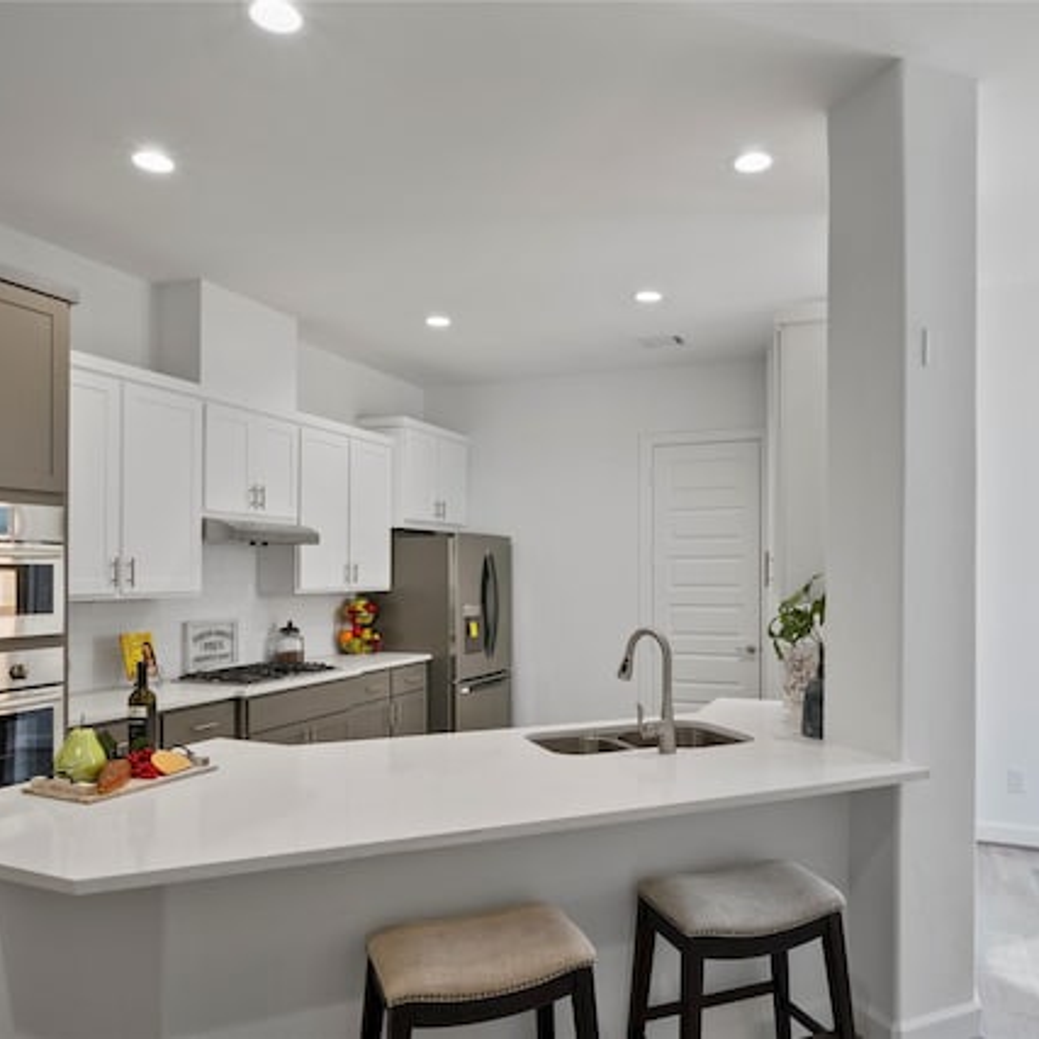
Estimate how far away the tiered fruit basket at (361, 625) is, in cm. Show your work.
Opposite edges: (357, 594), (357, 655)
Physical size ≈ 37.0 cm
Size in the image = 655 - 594 = 61 px
Focal length ≈ 850 px
Depth = focal length × physical size / size in the image = 850 × 37.0 / 61 = 515.6 cm
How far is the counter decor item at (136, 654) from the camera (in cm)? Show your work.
Opposite edges: (132, 631), (132, 680)
Physical size ≈ 21.3 cm
Size in the image = 680 - 631 = 49 px
Depth = focal length × physical size / size in the image = 850 × 21.3 / 49 = 369.5 cm
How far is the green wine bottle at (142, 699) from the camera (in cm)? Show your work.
Opposite edges: (144, 656), (147, 749)
Physical size ≈ 22.9 cm
Size in the image = √((147 - 144)² + (749 - 656)²) = 93 px
Depth = focal length × physical size / size in the image = 850 × 22.9 / 93 = 209.3 cm
